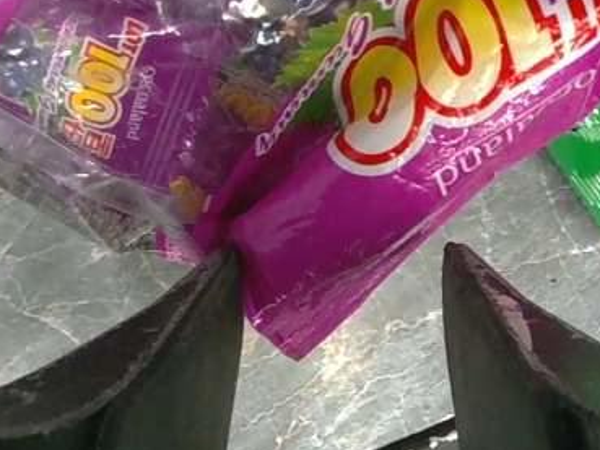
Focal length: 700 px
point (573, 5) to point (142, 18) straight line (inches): 2.9
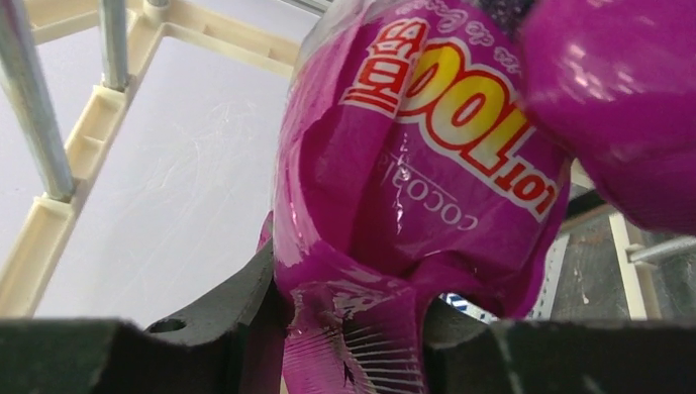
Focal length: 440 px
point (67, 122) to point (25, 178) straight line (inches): 3.2
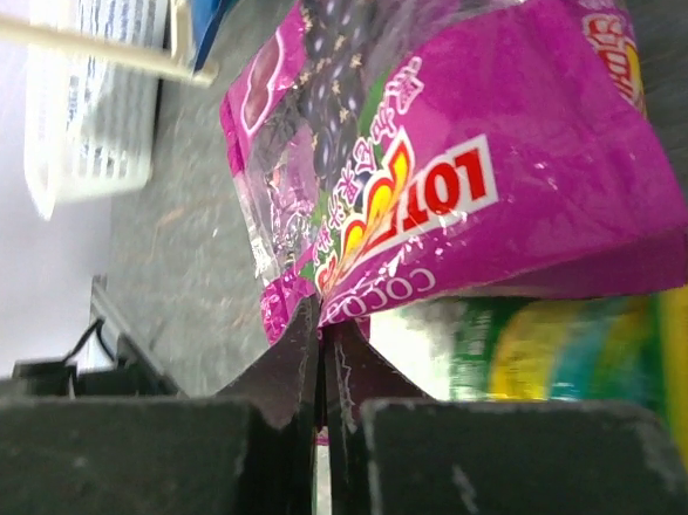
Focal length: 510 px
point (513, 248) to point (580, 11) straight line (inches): 2.1
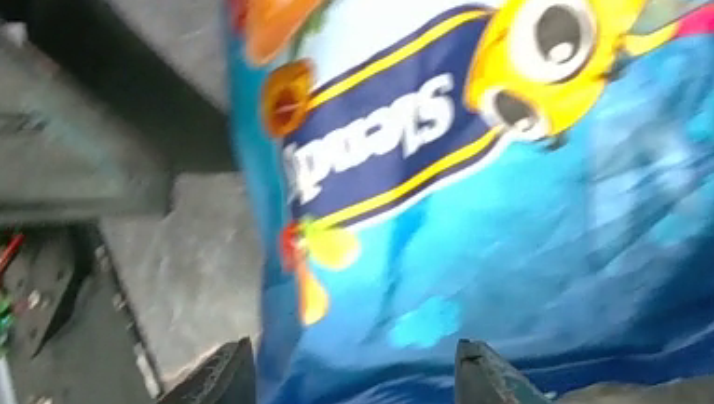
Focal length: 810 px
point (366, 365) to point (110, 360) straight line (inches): 7.9
